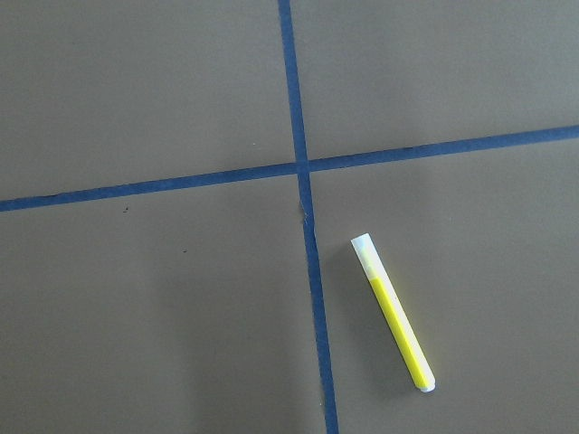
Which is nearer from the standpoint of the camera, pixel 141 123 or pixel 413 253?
pixel 413 253

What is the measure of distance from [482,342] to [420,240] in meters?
0.096

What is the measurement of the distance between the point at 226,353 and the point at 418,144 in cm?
23.9

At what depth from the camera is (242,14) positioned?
0.366 metres

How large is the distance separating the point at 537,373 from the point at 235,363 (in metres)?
0.245

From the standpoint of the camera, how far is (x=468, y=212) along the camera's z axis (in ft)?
1.124

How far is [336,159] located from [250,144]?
0.247 feet

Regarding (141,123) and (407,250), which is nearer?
(407,250)

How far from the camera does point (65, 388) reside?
0.368 m

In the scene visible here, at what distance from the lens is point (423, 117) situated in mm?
349

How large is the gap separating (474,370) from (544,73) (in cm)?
24.9

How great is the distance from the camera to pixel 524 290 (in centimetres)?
33.6

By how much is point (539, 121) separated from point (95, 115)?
1.247 feet

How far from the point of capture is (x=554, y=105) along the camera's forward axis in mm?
340

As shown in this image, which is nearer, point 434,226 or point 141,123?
point 434,226

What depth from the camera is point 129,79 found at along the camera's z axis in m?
0.374

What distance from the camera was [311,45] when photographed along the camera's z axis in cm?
36.0

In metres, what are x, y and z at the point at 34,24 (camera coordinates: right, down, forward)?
(-0.236, -0.176, 0.384)

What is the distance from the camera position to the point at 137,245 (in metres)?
0.367

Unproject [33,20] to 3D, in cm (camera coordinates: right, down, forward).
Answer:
(-23.8, -18.1, 38.5)

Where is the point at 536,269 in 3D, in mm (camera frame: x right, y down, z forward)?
(197, 44, 336)
